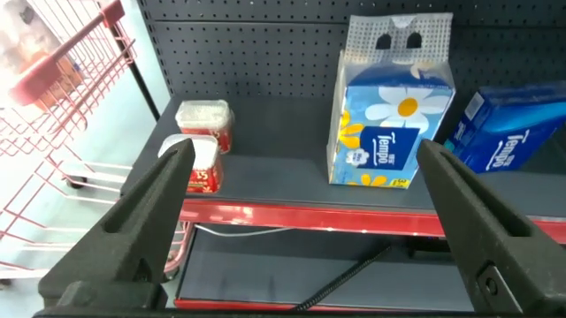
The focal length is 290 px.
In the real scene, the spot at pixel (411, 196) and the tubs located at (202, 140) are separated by 35.8 cm, point to point.
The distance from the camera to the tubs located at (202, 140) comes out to 46.5 cm.
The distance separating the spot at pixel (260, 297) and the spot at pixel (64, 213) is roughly 77.7 cm.
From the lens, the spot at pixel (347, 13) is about 54.1 cm away.
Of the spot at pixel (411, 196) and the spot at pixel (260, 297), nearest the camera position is the spot at pixel (411, 196).
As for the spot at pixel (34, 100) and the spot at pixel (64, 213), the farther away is the spot at pixel (64, 213).
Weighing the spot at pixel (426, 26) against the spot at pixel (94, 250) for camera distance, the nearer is the spot at pixel (94, 250).
